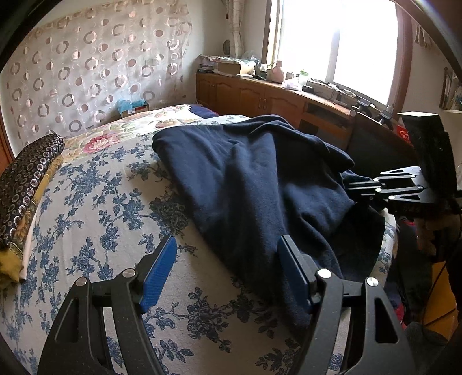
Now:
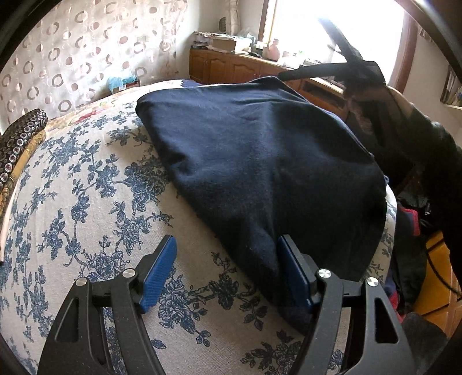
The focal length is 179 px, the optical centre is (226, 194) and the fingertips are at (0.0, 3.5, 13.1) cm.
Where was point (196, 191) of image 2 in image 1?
[209, 223]
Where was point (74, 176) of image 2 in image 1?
[99, 207]
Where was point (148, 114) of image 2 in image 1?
[165, 153]
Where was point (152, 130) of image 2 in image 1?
[172, 168]
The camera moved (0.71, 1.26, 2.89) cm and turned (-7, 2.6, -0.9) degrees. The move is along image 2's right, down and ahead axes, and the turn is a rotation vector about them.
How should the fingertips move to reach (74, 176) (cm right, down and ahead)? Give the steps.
Match in image 1: (99, 207)
Lens distortion: too large to triangulate
Depth ≈ 15.3 cm
Right of the camera ≈ -17.9 cm
Down from the camera ≈ -2.1 cm
From the fingertips = (right, down, depth) − fingertips = (-17.9, -2.1, 15.3) − (0.0, 3.5, 13.1) = (-17.9, -5.6, 2.2) cm
Between the fingers? no
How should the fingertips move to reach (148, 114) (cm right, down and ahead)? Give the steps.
Match in image 1: (165, 153)
Lens distortion: too large to triangulate
Depth ≈ 20.2 cm
Right of the camera ≈ -10.2 cm
Down from the camera ≈ -10.5 cm
From the fingertips = (right, down, depth) − fingertips = (-10.2, -10.5, 20.2) − (0.0, 3.5, 13.1) = (-10.2, -14.0, 7.1) cm
Between the fingers? no
